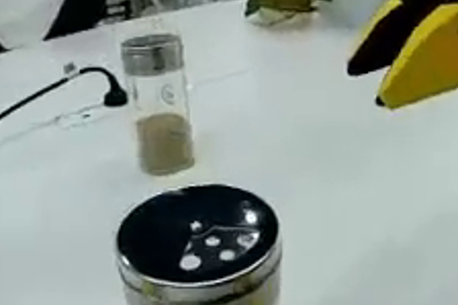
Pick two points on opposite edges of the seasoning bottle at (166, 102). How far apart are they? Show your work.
True span ≈ 4.9 cm
Endpoints: (133, 107), (188, 99)
Span in the image = √((188 − 133)² + (107 − 99)²) = 56 px
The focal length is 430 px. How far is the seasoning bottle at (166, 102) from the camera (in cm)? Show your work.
Depth = focal length × true span ÷ span in the image = 430 × 4.9 ÷ 56 = 37.6 cm
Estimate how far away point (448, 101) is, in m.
0.487
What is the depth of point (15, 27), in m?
1.105
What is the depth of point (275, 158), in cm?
40.8
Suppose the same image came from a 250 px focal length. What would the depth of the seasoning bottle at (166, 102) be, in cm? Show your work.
Depth = focal length × true span ÷ span in the image = 250 × 4.9 ÷ 56 = 21.9 cm
